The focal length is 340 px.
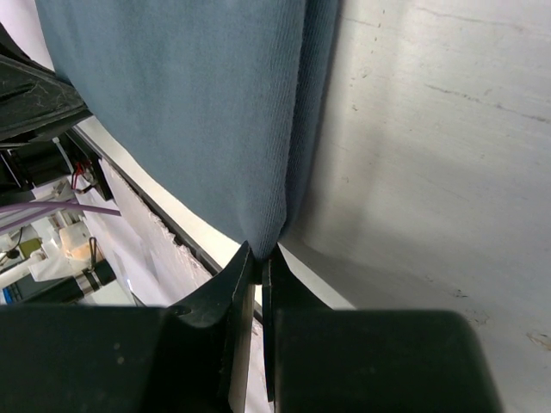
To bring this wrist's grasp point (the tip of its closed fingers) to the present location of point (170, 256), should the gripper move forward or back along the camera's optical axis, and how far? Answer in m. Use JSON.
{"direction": "forward", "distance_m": 0.169}

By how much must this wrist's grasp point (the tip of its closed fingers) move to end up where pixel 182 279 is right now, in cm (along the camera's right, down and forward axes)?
(-8.5, 5.0, 18.1)

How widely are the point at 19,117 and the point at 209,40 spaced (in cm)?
20.4

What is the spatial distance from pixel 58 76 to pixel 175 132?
161 mm

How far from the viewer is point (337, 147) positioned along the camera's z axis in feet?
0.33

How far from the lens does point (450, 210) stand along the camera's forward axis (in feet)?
0.27

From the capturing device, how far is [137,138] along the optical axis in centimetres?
18.1

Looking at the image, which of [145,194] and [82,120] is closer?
[82,120]

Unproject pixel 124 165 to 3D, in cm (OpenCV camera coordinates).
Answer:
(-13.8, -4.2, 30.5)

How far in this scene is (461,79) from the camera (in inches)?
2.67

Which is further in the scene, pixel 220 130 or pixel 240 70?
pixel 220 130

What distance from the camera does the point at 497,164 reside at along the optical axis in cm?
7.0

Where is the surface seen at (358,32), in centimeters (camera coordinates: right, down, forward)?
(2.0, -4.3, 8.0)

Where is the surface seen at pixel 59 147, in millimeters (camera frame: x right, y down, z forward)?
(-272, -81, 421)

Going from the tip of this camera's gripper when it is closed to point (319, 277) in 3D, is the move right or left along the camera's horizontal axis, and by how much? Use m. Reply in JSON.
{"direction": "right", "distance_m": 0.025}

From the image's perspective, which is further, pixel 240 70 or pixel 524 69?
pixel 240 70

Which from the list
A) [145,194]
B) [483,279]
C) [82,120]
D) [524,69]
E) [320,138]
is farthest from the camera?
[145,194]

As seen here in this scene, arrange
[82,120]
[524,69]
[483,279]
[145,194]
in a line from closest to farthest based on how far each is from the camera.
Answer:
[524,69], [483,279], [82,120], [145,194]

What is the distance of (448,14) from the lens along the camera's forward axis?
0.06m

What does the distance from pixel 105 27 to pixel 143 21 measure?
0.04 metres

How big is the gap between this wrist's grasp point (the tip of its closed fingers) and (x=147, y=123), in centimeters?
8.2

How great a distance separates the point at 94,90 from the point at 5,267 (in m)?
1.38

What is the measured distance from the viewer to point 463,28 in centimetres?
6.3

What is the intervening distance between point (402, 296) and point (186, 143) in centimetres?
10.0

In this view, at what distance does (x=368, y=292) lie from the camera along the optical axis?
0.12 meters

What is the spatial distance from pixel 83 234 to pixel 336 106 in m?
0.96

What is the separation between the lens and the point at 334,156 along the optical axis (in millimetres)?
105
